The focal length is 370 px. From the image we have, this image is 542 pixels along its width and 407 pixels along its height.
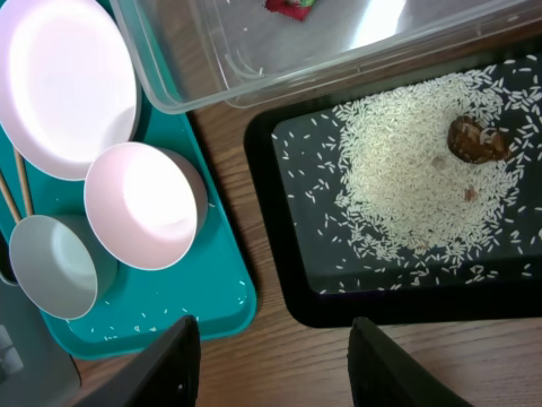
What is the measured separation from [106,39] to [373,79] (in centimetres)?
24.8

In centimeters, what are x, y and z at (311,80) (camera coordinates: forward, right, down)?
(29.5, 3.2, -9.9)

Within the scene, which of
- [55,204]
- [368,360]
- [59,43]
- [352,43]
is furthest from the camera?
[55,204]

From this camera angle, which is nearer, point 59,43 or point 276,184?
point 276,184

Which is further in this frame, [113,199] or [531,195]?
[113,199]

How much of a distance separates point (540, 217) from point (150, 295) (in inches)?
14.86

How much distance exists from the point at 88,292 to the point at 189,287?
12.9 centimetres

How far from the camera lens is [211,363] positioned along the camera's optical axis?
417 mm

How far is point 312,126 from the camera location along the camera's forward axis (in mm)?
308

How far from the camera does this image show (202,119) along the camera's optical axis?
342 millimetres

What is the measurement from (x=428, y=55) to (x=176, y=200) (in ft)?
0.815

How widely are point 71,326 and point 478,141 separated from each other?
49.9cm

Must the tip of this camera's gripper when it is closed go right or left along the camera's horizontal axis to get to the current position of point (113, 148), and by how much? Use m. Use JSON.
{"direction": "left", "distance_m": 0.139}

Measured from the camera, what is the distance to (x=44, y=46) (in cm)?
36.5

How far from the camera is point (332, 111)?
29.9 cm

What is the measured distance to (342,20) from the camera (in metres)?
0.277

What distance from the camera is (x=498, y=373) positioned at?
31.5 cm

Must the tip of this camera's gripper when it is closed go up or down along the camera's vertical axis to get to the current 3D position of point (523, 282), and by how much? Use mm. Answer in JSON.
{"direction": "down", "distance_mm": 27}

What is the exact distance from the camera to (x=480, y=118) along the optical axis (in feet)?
0.875

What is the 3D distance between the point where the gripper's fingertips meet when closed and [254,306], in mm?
270

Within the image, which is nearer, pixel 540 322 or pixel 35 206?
pixel 540 322

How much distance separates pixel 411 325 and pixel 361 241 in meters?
0.091

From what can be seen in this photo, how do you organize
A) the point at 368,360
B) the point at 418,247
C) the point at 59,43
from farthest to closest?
1. the point at 59,43
2. the point at 418,247
3. the point at 368,360

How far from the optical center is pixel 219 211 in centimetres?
34.4

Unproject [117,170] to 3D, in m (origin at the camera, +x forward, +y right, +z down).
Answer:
(0.349, -0.146, -0.032)

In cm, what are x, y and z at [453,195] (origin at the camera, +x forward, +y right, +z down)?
(28.4, 14.2, -0.7)

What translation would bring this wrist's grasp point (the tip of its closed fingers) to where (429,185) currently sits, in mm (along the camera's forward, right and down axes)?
(192, 125, -48)
